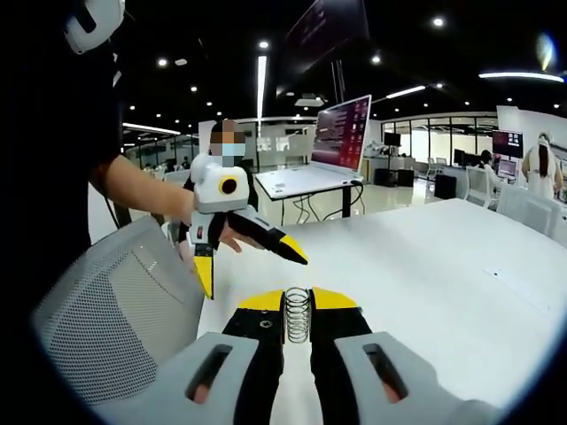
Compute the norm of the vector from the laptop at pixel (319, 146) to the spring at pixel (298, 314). approx. 0.694m
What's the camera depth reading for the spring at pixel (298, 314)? approx. 0.104m
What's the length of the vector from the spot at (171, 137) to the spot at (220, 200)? approx. 6.244m
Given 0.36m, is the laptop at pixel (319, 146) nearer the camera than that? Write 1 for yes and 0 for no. 0
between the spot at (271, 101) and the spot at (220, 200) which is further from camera the spot at (271, 101)
